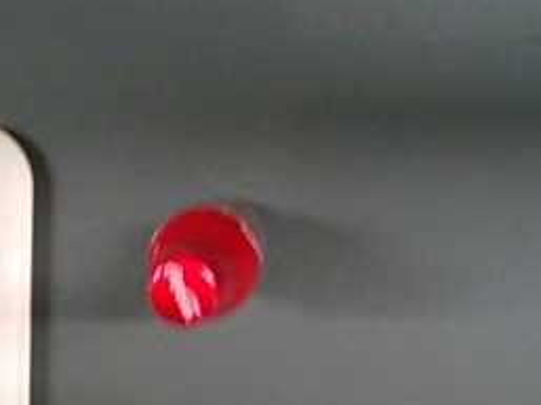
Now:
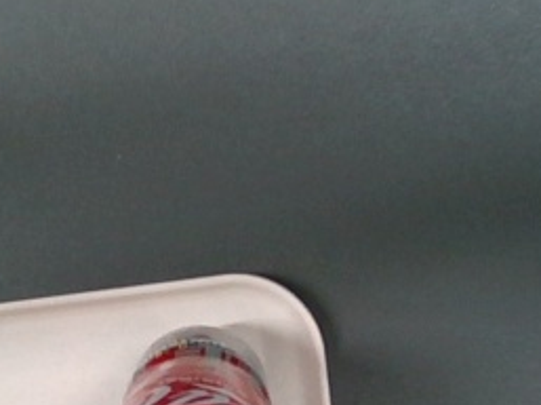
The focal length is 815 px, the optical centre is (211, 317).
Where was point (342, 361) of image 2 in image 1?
[48, 198]
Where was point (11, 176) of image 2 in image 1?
out of view
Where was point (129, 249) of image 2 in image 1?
out of view
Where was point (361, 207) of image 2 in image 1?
[76, 93]
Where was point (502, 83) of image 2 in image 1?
[185, 24]
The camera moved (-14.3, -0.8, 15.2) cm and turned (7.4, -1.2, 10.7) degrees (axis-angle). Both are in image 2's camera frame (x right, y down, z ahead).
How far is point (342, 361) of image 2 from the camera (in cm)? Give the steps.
Same point in image 1: (48, 198)
Lens distortion: small
Without the rotation = (48, 198) rotated by (-7.4, 1.2, -10.7) degrees = (58, 334)
Parallax in x = 58 - 342 = -284 px
Pixels from centre = 58 - 211 = -153 px
Depth = (focal length · move right - pixels from centre · move ahead) / parallax = (815 · (-14.3) - (-153) · 15.2) / (-284) = (-11654.5 - (-2325.6)) / (-284) = -9328.9 / (-284) = 32.8 cm
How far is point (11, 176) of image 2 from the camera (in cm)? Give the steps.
Same point in image 1: out of view, so can't triangulate
Estimated depth ≈ 32.8 cm
